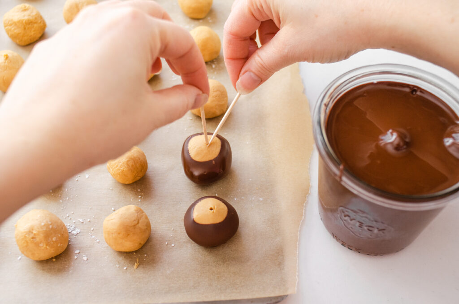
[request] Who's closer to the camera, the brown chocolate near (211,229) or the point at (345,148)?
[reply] The point at (345,148).
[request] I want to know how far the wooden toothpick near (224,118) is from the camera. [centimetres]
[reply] 32 cm.
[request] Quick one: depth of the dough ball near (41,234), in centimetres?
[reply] 30 cm.
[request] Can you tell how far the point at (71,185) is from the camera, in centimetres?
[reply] 34 cm.
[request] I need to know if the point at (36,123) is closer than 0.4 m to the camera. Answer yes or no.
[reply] Yes.
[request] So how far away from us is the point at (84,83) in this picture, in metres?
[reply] 0.21 m.
